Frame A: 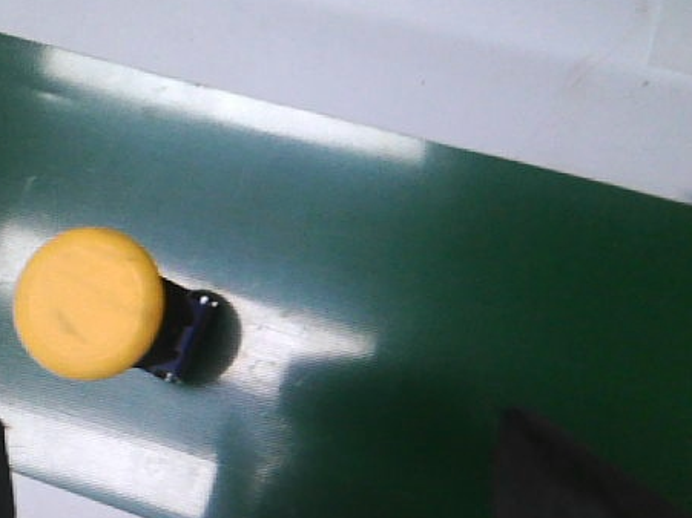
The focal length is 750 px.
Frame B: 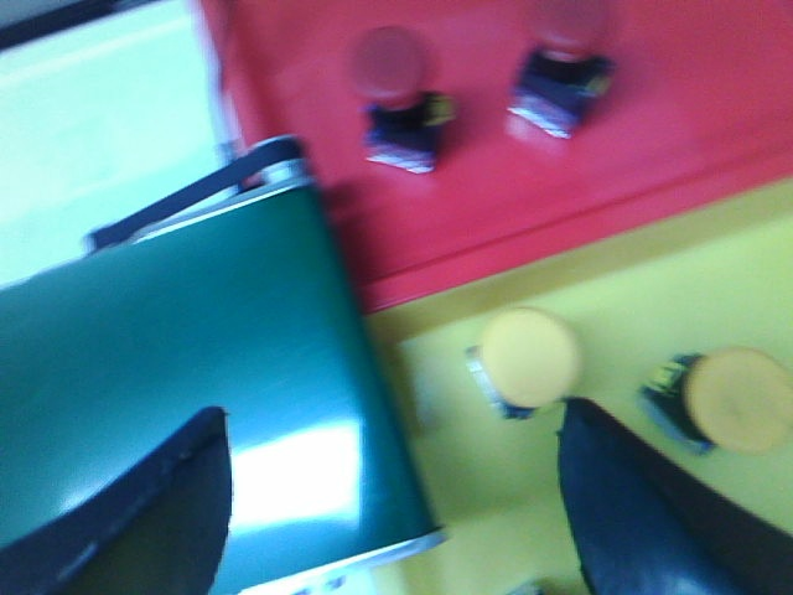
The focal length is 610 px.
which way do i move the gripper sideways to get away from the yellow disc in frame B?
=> left
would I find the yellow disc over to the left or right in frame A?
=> left
